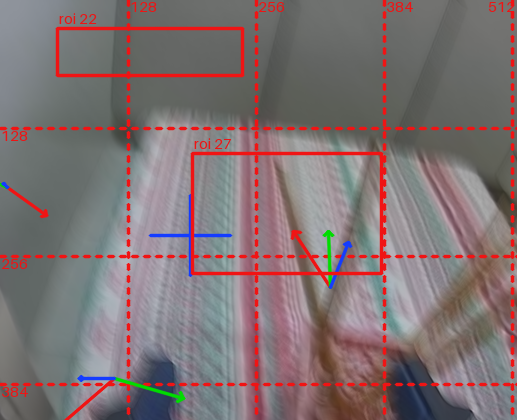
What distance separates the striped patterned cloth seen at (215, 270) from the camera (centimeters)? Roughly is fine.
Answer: 46 centimetres or so.
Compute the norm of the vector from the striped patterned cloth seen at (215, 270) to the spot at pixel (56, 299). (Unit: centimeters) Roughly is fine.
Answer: roughly 49 centimetres
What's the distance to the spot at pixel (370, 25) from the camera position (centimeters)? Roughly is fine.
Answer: That's 100 centimetres.
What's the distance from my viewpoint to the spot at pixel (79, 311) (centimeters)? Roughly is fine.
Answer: Approximately 77 centimetres.
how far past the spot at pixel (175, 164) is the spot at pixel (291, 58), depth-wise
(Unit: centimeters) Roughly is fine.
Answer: I'd say 46 centimetres.
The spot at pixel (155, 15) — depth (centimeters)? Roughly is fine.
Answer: About 98 centimetres.
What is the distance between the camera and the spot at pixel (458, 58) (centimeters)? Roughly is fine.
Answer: Looks like 104 centimetres.
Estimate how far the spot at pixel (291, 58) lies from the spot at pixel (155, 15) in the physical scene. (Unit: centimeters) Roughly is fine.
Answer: They're about 36 centimetres apart.
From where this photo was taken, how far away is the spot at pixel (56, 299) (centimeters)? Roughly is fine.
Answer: Approximately 78 centimetres.
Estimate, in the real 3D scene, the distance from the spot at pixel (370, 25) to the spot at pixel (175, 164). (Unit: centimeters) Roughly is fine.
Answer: That's roughly 69 centimetres.
